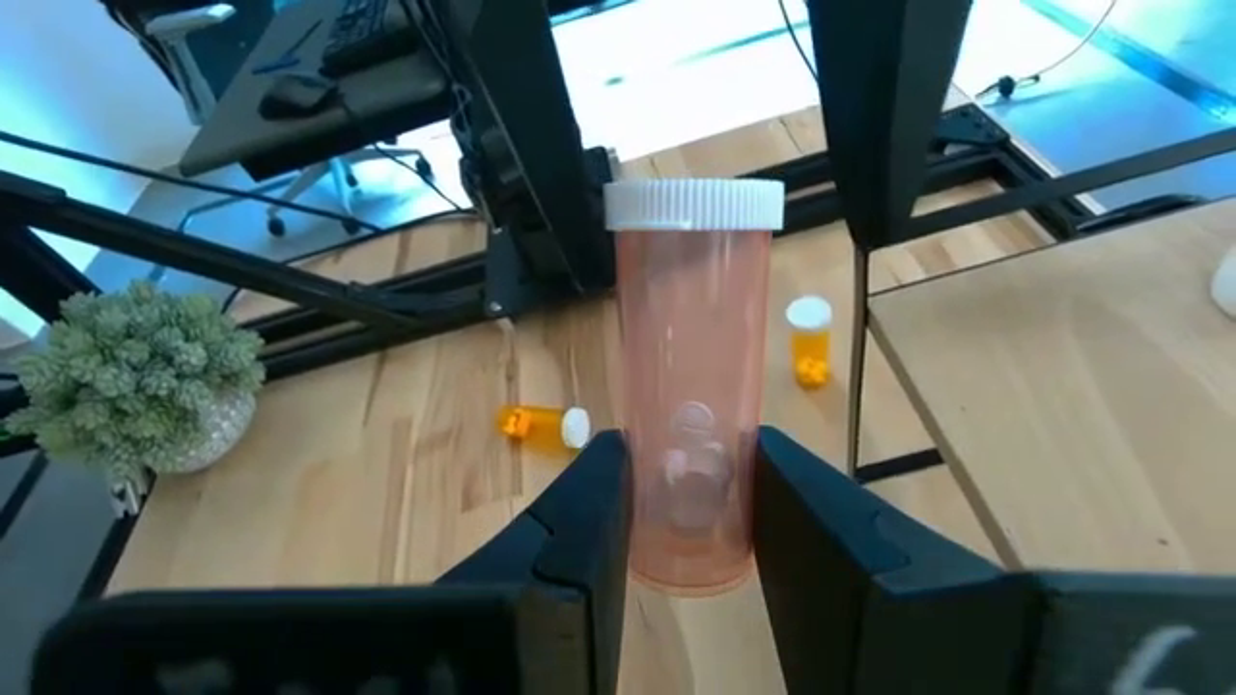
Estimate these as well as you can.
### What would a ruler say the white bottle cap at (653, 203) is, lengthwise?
3cm.

